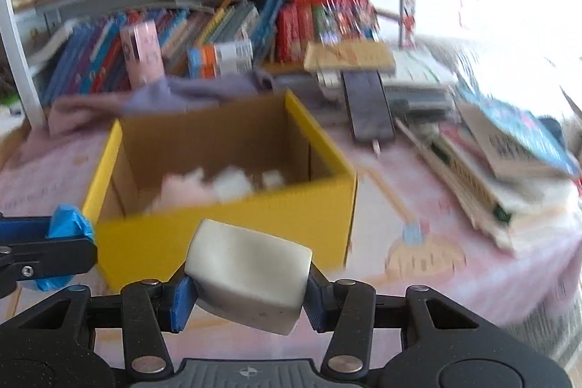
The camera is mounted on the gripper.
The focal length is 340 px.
Which sits further from the lens, the dark phone at (367, 104) or the purple cloth at (186, 94)? The purple cloth
What depth does the camera see the yellow cardboard box at (153, 244) at? Approximately 0.27 m
Of the two, the pink tube at (141, 53) and the white block at (249, 274), which is closest to the camera? The white block
Quick check: width of the white block at (249, 274)? Approximately 0.05 m
